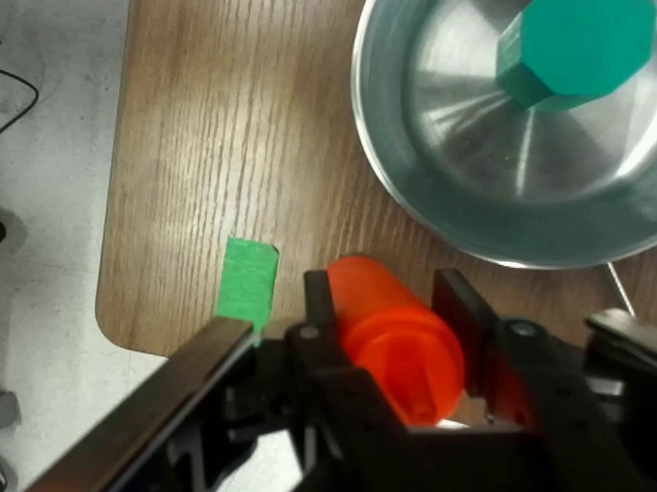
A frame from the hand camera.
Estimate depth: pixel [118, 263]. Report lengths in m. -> 0.247 meters, roughly.
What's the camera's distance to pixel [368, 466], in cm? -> It's 8.0 centimeters away.
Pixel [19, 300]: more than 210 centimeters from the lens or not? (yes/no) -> no
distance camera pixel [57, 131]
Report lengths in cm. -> About 95.0 centimeters.
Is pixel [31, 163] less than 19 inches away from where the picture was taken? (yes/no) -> no
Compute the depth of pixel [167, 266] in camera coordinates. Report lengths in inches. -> That's 9.7 inches.
